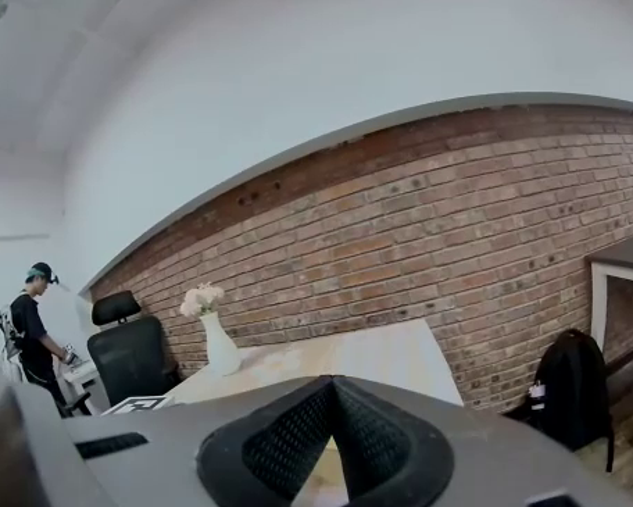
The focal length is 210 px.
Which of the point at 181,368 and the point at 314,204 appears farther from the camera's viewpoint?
the point at 181,368

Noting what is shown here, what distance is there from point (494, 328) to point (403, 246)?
52.7 centimetres

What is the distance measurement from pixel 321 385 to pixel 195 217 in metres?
1.209

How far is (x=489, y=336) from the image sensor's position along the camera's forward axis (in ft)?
2.181

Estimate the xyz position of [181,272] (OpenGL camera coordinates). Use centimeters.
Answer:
(-79.7, -10.2, -112.7)

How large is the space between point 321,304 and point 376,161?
2.064 ft

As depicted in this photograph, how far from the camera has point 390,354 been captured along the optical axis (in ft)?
1.511

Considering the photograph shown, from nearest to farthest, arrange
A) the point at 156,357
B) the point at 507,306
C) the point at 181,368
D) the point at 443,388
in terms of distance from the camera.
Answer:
the point at 443,388 → the point at 507,306 → the point at 156,357 → the point at 181,368

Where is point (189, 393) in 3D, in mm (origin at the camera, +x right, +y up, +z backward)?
(-396, -416, -510)

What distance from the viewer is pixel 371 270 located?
80.5cm

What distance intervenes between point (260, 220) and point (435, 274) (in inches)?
30.56

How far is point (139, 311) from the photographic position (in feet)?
3.861

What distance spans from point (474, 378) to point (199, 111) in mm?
1784

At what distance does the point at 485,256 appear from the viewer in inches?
26.28

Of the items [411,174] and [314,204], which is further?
[314,204]

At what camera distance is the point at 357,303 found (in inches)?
32.51

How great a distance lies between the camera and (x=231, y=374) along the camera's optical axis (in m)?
0.597

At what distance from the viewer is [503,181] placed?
0.633 metres

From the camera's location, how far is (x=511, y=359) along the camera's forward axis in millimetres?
631

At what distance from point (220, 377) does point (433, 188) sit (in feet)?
3.333

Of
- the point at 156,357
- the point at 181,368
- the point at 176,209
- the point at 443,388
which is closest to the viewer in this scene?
the point at 443,388

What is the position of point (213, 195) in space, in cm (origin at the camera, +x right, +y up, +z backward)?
(-47.7, 27.3, -91.8)

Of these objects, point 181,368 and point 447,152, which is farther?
point 181,368
